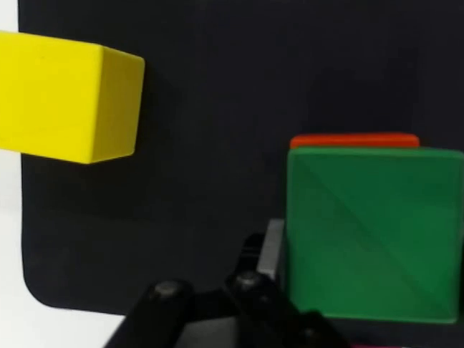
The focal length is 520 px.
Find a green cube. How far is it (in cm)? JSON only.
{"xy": [376, 218], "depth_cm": 15.2}
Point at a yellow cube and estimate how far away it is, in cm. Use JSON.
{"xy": [43, 97], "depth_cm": 21.7}
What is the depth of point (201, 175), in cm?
26.8
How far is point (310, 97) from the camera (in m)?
0.26
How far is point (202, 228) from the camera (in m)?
0.27
